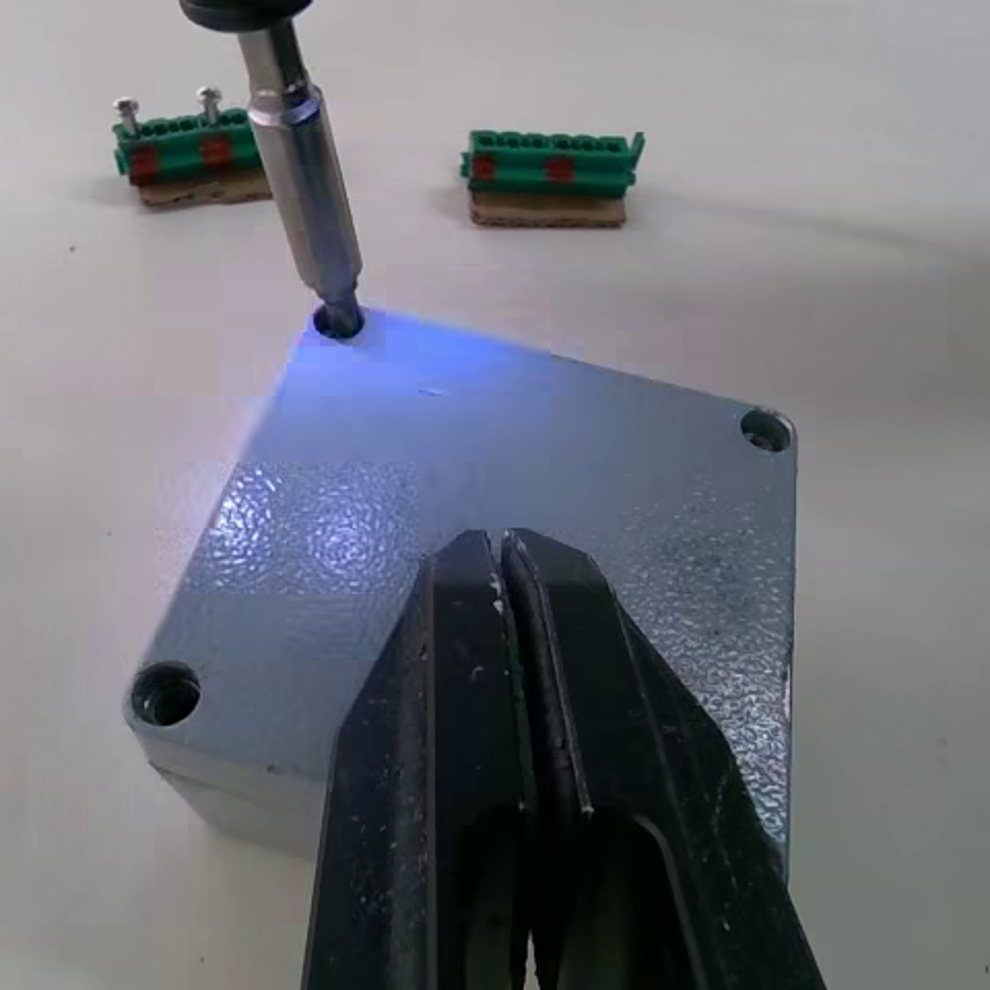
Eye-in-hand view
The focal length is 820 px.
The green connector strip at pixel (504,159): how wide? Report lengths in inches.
0.6 in

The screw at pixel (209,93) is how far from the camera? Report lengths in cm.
19.6 cm

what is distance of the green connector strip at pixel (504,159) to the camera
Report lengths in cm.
20.3 cm

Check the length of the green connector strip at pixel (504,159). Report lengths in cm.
4.4 cm

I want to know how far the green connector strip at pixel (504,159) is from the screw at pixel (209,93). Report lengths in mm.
74 mm

